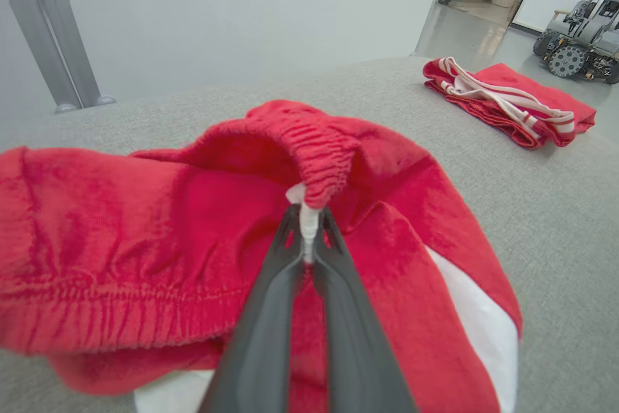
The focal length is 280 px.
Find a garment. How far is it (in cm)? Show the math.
Pixel: (529, 109)
Edge pixels: (426, 64), (576, 134)
Size in pixels = √((576 − 426)² + (134 − 64)²) = 166 px
True size ≈ 18.5 cm
Depth = focal length × true size ÷ size in pixels = 280 × 18.5 ÷ 166 = 31.2 cm
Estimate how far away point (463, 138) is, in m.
0.288
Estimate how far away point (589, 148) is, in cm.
33.4
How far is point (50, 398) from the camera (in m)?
0.101
